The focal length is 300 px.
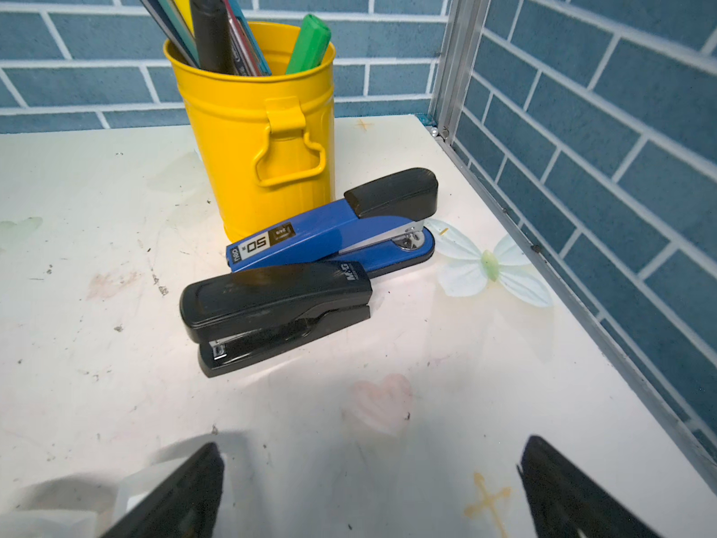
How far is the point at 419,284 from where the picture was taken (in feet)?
0.744

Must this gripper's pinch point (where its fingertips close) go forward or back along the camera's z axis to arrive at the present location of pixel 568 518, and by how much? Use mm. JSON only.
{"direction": "back", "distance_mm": 24}

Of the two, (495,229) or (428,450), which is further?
(495,229)

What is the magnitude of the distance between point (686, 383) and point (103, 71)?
0.588m

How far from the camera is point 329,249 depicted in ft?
0.641

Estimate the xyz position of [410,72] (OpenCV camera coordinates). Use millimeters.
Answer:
(71, -248, 417)

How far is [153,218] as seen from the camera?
0.253m

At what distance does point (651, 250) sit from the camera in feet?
0.747

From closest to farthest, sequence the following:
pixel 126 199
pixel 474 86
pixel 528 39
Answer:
pixel 126 199, pixel 528 39, pixel 474 86

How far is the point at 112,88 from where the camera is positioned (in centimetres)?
33.7

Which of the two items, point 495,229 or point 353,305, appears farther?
point 495,229

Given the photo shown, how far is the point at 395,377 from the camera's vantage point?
0.180 m

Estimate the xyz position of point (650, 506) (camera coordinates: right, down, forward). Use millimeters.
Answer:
(149, 113, 148)

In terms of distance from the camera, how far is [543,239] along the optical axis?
32.6cm

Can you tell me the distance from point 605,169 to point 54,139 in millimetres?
529

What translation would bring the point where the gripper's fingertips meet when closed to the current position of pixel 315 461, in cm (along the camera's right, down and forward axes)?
(-2.3, 3.8, 5.6)

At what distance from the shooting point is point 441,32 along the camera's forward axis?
39.4 cm

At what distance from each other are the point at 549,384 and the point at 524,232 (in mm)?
211

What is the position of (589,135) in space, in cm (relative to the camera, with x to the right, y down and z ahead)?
(20.1, -10.8, 26.3)

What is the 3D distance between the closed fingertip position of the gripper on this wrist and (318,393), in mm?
82

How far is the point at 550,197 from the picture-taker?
31.1cm

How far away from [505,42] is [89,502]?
0.483 metres

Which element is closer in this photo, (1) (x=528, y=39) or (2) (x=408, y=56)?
(1) (x=528, y=39)

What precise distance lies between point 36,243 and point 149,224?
0.245 ft

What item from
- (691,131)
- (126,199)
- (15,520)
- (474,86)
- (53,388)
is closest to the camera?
(15,520)

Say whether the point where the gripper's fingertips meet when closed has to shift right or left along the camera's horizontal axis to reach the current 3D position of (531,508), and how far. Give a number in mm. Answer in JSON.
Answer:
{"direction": "right", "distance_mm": 49}

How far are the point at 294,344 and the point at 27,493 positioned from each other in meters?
0.131
